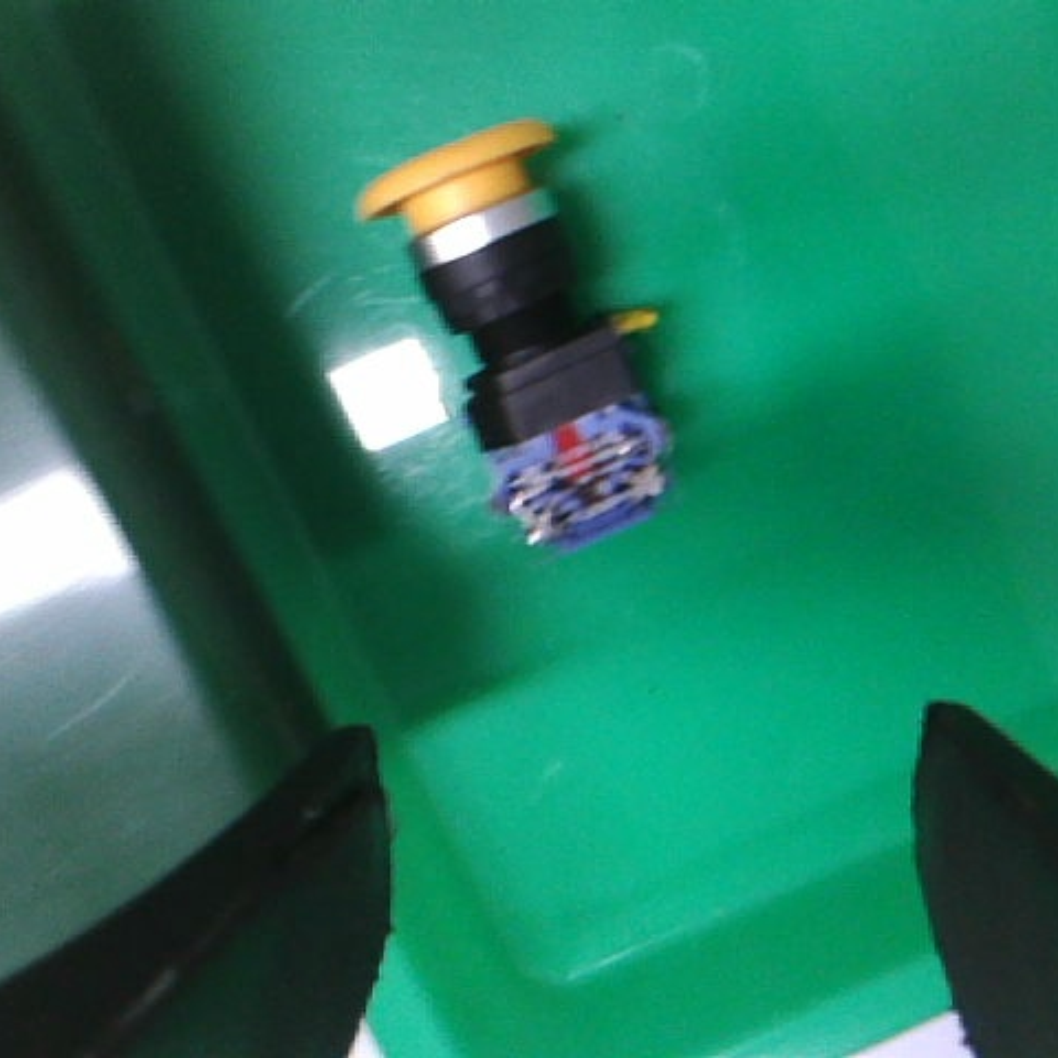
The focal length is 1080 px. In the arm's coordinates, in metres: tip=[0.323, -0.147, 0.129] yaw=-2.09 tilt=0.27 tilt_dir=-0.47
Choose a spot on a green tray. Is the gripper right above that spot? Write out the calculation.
Green tray: pixel (997, 265)
Where the gripper would land: (663, 605)
Error right in the picture: about 0.073 m
Error up in the picture: about 0.072 m
Picture right, in the arm's axes = (cos(yaw), sin(yaw)) = (cos(-2.09), sin(-2.09)) = (-0.496, -0.868)
Picture up, in the arm's axes = (-sin(yaw), cos(yaw)) = (0.868, -0.496)
Move = error right * picture right + error up * picture up = 0.073 * (-0.496, -0.868) + 0.072 * (0.868, -0.496) = (0.026, -0.099) m
New position = tip + move = (0.323, -0.147) + (0.026, -0.099) = (0.349, -0.246) m
Distance to move = sqrt(0.026^2 + (-0.099)^2) = 0.102 m
Lined up (within 0.02 m)? 0.102 >= 0.02, so no
